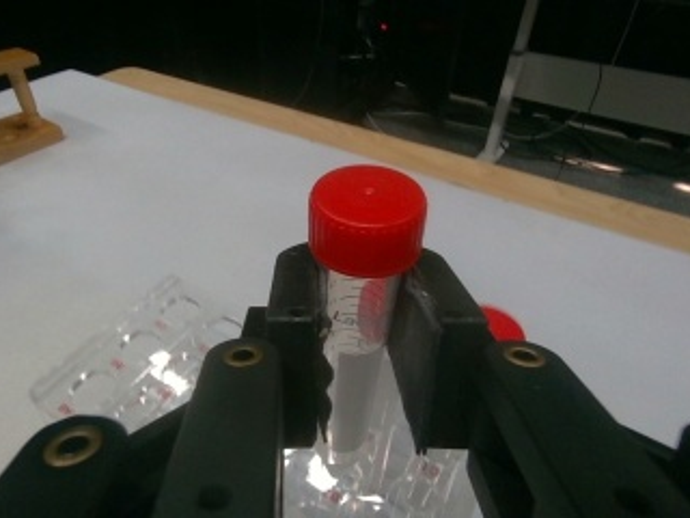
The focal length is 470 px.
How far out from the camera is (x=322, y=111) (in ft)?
5.598

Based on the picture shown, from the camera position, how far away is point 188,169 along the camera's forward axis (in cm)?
43.0

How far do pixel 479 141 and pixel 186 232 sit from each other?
174.7cm

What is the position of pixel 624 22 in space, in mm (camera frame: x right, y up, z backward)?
(900, 765, -1576)

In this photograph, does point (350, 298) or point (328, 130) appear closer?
point (350, 298)

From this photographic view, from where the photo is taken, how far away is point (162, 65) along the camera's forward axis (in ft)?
5.203

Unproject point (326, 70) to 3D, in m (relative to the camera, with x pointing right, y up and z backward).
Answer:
(-0.065, 0.650, -1.607)

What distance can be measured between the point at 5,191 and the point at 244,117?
0.901 ft

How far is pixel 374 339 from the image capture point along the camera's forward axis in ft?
0.297

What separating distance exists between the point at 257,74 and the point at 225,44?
149 millimetres

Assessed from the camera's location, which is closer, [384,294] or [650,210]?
[384,294]

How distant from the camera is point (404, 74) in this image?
2106 mm

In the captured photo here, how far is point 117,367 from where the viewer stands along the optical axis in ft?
0.576

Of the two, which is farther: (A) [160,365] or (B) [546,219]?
(B) [546,219]

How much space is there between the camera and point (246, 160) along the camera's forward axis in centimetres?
44.9

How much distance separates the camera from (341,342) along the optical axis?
9.0 centimetres

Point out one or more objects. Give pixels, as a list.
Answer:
- clear tube rack [134, 361]

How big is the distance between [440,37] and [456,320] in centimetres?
177.9
